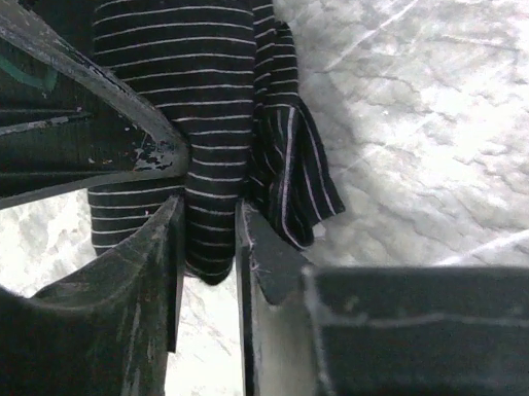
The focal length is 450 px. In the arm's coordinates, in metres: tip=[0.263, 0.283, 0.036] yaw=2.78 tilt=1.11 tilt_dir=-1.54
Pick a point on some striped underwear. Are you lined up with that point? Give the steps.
Striped underwear: pixel (197, 47)
Spot straight below the gripper: (214, 209)
Error right in the image ≈ 0.006 m (measured parallel to the ground, though from here the point appears left of the landing spot)
Error up in the image ≈ 0.049 m
Image right, in the arm's axes = (cos(yaw), sin(yaw)) = (cos(2.78), sin(2.78)) = (-0.935, 0.354)
Image up, in the arm's axes = (-sin(yaw), cos(yaw)) = (-0.354, -0.935)
Move = error right × image right + error up × image up = 0.006 × (-0.935, 0.354) + 0.049 × (-0.354, -0.935) = (-0.023, -0.044) m
Goal = tip + move = (0.263, 0.283) + (-0.023, -0.044) = (0.240, 0.239) m
Distance to move = √((-0.023)² + (-0.044)²) = 0.050 m
Lined up (within 0.02 m)? 0.050 ≥ 0.02, so no
